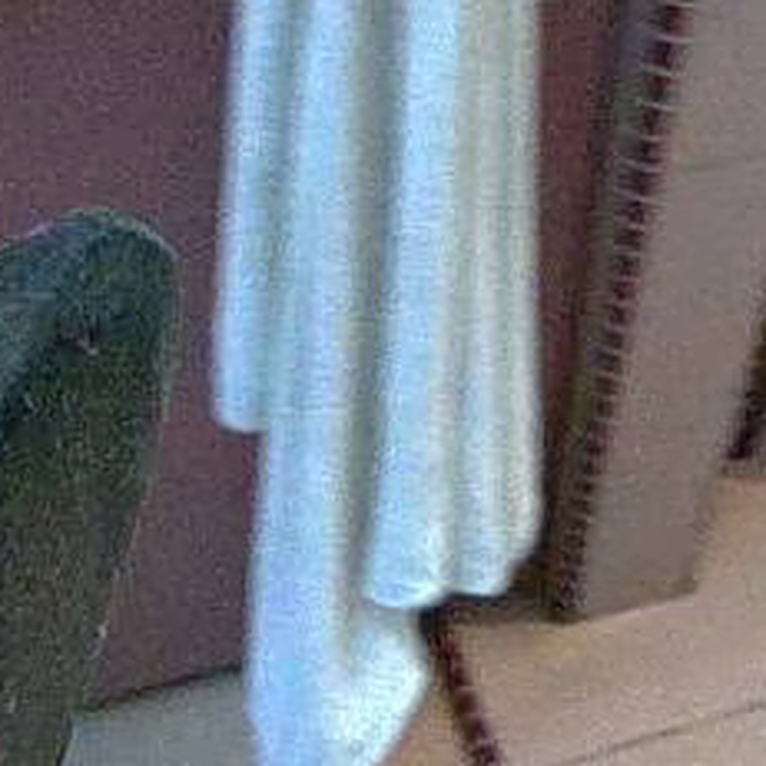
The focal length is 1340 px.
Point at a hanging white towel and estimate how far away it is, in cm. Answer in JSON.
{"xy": [389, 77], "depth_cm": 48.4}
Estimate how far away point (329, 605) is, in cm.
66.5
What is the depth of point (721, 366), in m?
0.81
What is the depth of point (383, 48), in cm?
47.6
